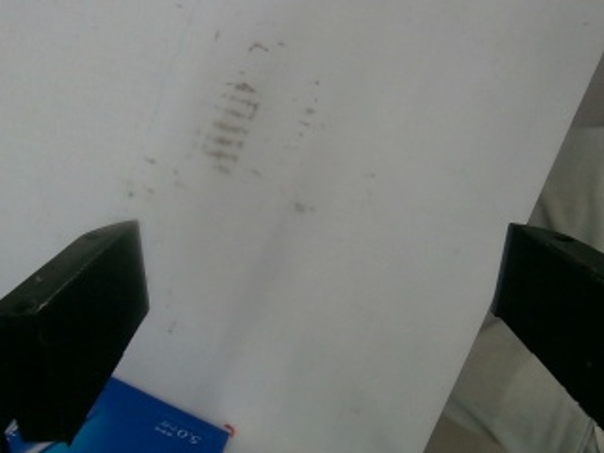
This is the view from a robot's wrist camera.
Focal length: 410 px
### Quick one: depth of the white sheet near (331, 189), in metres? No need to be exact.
Maybe 0.32 metres.

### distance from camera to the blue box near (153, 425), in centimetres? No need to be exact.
I'd say 29 centimetres.

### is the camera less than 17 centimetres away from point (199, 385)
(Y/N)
N

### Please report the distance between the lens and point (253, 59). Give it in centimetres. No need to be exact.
Roughly 32 centimetres.

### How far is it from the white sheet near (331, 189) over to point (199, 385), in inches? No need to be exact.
7 inches

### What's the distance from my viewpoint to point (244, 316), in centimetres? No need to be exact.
Somewhere near 32 centimetres.

